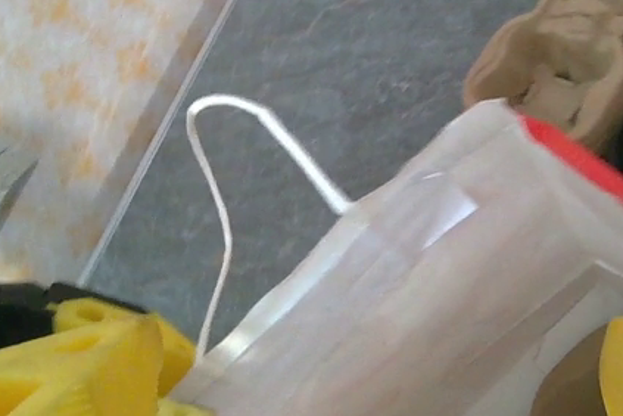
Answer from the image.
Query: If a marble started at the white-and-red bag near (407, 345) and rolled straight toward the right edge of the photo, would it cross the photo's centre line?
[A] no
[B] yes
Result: A
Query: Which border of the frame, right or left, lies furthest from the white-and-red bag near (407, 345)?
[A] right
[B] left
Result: B
